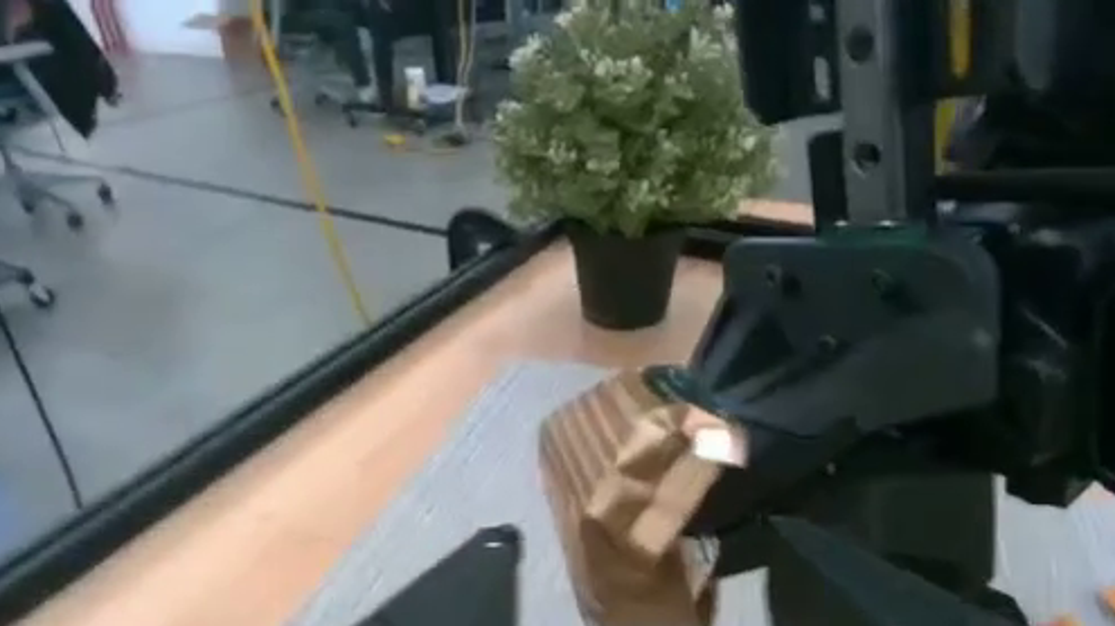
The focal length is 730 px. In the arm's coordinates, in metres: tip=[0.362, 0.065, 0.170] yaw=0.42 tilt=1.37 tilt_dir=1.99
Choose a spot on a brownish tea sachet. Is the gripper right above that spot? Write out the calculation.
Brownish tea sachet: pixel (629, 523)
Going straight down, the gripper lands at: (631, 599)
Offset right in the picture ≈ 0.000 m
Offset up in the picture ≈ 0.008 m
Picture right, in the arm's axes = (cos(yaw), sin(yaw)) = (cos(0.42), sin(0.42)) = (0.913, 0.408)
Picture up, in the arm's axes = (-sin(yaw), cos(yaw)) = (-0.408, 0.913)
Move = offset right * picture right + offset up * picture up = 0.000 * (0.913, 0.408) + 0.008 * (-0.408, 0.913) = (-0.003, 0.007) m
Target = tip + move = (0.362, 0.065) + (-0.003, 0.007) = (0.359, 0.072) m
Distance to move = sqrt((-0.003)^2 + 0.007^2) = 0.008 m
Lined up (within 0.02 m)? 0.008 < 0.02, so yes
